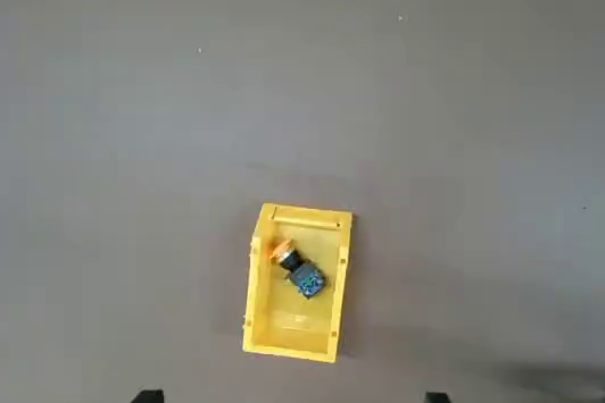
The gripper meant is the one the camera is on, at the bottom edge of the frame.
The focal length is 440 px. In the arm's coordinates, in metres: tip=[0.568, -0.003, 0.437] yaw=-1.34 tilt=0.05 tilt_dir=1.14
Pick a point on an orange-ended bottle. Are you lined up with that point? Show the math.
Orange-ended bottle: pixel (296, 268)
Spot straight below the gripper: (333, 263)
Offset right in the picture ~ -0.048 m
Offset up in the picture ~ -0.004 m
Picture right, in the arm's axes = (cos(yaw), sin(yaw)) = (cos(-1.34), sin(-1.34)) = (0.229, -0.973)
Picture up, in the arm's axes = (-sin(yaw), cos(yaw)) = (0.973, 0.229)
Move = offset right * picture right + offset up * picture up = -0.048 * (0.229, -0.973) + (-0.004) * (0.973, 0.229) = (-0.015, 0.046) m
Goal = tip + move = (0.568, -0.003) + (-0.015, 0.046) = (0.553, 0.043) m
Length of the move = sqrt((-0.015)**2 + 0.046**2) = 0.048 m
Lined up (within 0.02 m)? 0.048 >= 0.02, so no
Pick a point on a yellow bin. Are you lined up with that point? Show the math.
Yellow bin: pixel (255, 308)
Spot straight below the gripper: (333, 263)
Offset right in the picture ~ -0.093 m
Offset up in the picture ~ -0.048 m
Picture right, in the arm's axes = (cos(yaw), sin(yaw)) = (cos(-1.34), sin(-1.34)) = (0.229, -0.973)
Picture up, in the arm's axes = (-sin(yaw), cos(yaw)) = (0.973, 0.229)
Move = offset right * picture right + offset up * picture up = -0.093 * (0.229, -0.973) + (-0.048) * (0.973, 0.229) = (-0.068, 0.079) m
Goal = tip + move = (0.568, -0.003) + (-0.068, 0.079) = (0.500, 0.076) m
Length of the move = sqrt((-0.068)**2 + 0.079**2) = 0.104 m
Lined up (within 0.02 m)? 0.104 >= 0.02, so no
